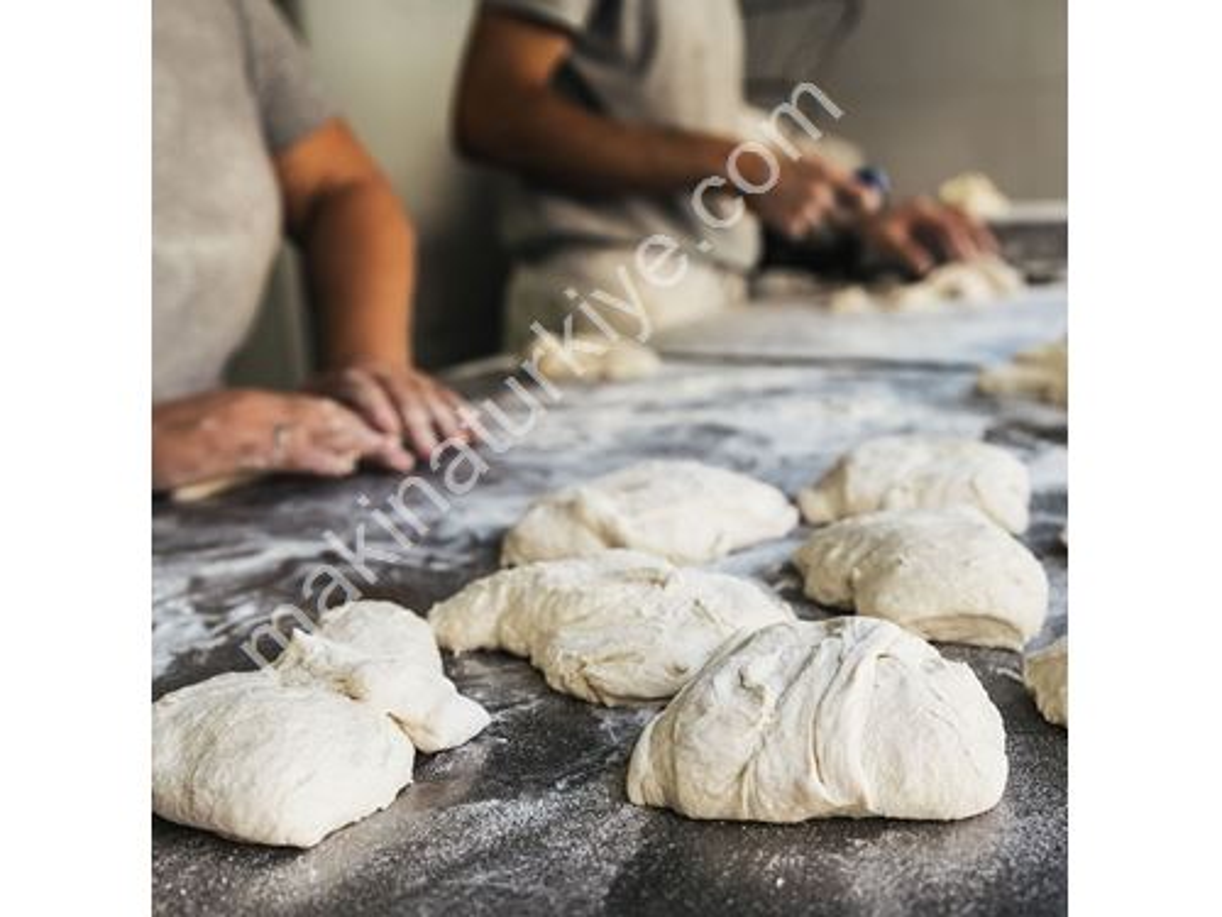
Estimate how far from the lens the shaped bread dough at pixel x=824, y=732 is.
0.912 meters

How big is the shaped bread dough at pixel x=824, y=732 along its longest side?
0.170 meters

